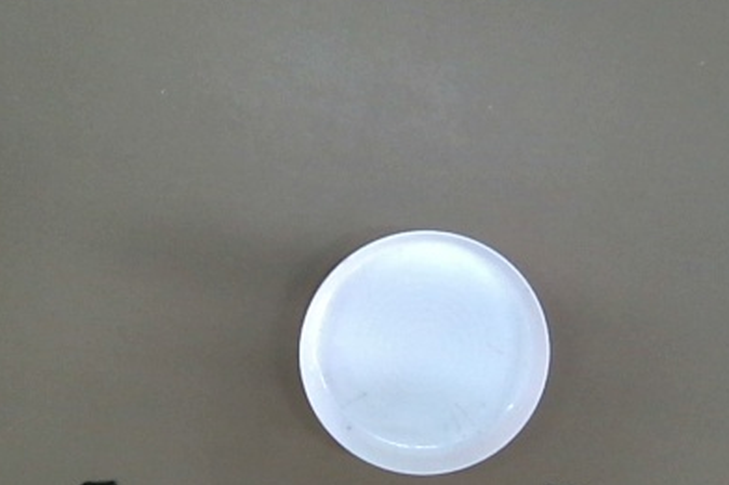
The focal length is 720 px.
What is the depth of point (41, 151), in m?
0.531
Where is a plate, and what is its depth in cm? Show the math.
Pixel: (424, 342)
Edges: (313, 408), (534, 297)
Apparent span = √((534 − 313)² + (408 − 297)²) = 247 px
Physical span ≈ 18.4 cm
Distance = focal length × physical span ÷ apparent span = 720 × 18.4 ÷ 247 = 53.6 cm
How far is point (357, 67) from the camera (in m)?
0.529
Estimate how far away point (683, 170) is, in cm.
54.0
